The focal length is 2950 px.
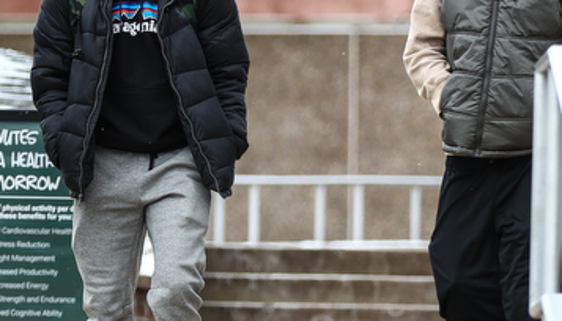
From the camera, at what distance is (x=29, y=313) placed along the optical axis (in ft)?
43.5

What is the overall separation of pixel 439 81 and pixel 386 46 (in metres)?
22.2

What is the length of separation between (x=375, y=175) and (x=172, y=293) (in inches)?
846

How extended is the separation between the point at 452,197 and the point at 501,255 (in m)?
0.32

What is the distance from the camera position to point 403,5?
31644 mm

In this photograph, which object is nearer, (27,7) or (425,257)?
(425,257)

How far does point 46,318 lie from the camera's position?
13.3m

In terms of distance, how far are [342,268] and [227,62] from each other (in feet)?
31.1

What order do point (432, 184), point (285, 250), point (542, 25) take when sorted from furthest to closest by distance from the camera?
point (432, 184) → point (285, 250) → point (542, 25)

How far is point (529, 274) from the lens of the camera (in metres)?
8.41

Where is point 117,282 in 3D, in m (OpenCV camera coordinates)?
(-0.54, 0.41, 9.80)

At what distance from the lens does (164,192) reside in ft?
31.3

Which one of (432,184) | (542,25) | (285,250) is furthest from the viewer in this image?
(432,184)

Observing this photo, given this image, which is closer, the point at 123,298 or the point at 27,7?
the point at 123,298

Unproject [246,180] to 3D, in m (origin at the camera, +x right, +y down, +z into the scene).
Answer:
(-0.30, 0.17, 25.47)

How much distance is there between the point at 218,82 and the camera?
976 centimetres

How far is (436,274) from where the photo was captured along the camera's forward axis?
9202 millimetres

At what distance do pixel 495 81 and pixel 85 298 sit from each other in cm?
172

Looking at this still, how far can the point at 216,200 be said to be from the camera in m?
27.3

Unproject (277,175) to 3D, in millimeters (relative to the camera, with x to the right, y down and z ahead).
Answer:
(-33, 156, 30821)

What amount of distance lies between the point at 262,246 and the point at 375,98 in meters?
12.1

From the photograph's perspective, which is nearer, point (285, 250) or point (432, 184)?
point (285, 250)

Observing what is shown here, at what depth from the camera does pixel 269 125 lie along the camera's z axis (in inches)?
1224
